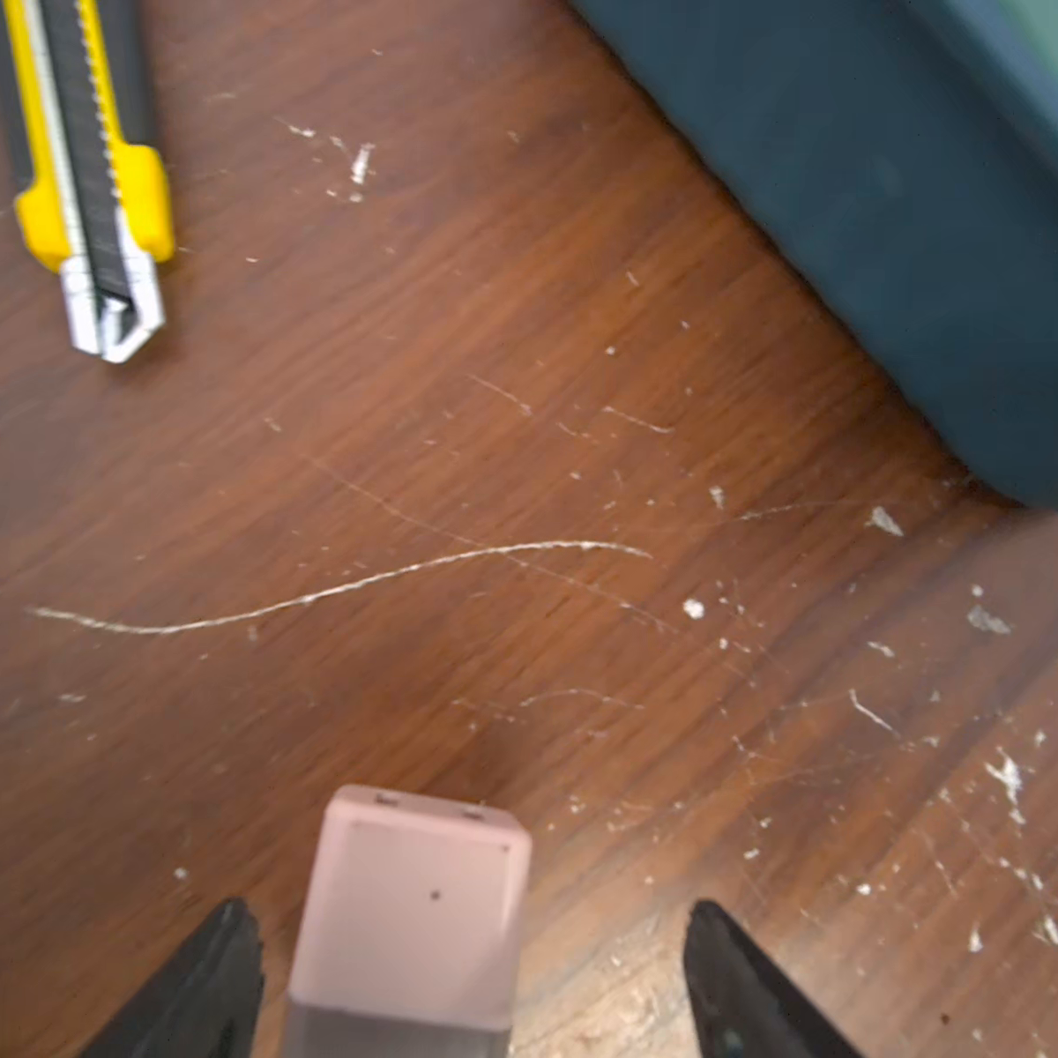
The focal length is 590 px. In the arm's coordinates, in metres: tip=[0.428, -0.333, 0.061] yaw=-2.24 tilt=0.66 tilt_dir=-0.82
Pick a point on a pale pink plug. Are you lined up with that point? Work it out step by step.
Pale pink plug: at (413, 926)
Spot straight below the gripper: (456, 890)
Error right in the image ≈ -0.008 m
Error up in the image ≈ -0.005 m
Image right, in the arm's axes = (cos(yaw), sin(yaw)) = (cos(-2.24), sin(-2.24)) = (-0.620, -0.784)
Image up, in the arm's axes = (-sin(yaw), cos(yaw)) = (0.784, -0.620)
Move = error right * image right + error up * image up = -0.008 * (-0.620, -0.784) + (-0.005) * (0.784, -0.620) = (0.001, 0.009) m
Target = tip + move = (0.428, -0.333) + (0.001, 0.009) = (0.429, -0.324) m
Length of the move = sqrt(0.001^2 + 0.009^2) = 0.009 m
Lined up (within 0.02 m)? 0.009 < 0.02, so yes
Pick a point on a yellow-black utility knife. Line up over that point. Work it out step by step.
Yellow-black utility knife: at (90, 183)
Spot straight below the gripper: (456, 890)
Error right in the image ≈ -0.080 m
Error up in the image ≈ 0.135 m
Image right, in the arm's axes = (cos(yaw), sin(yaw)) = (cos(-2.24), sin(-2.24)) = (-0.620, -0.784)
Image up, in the arm's axes = (-sin(yaw), cos(yaw)) = (0.784, -0.620)
Move = error right * image right + error up * image up = -0.080 * (-0.620, -0.784) + 0.135 * (0.784, -0.620) = (0.155, -0.021) m
Target = tip + move = (0.428, -0.333) + (0.155, -0.021) = (0.583, -0.354) m
Length of the move = sqrt(0.155^2 + (-0.021)^2) = 0.156 m
Lined up before moving (within 0.02 m)? 0.156 >= 0.02, so no
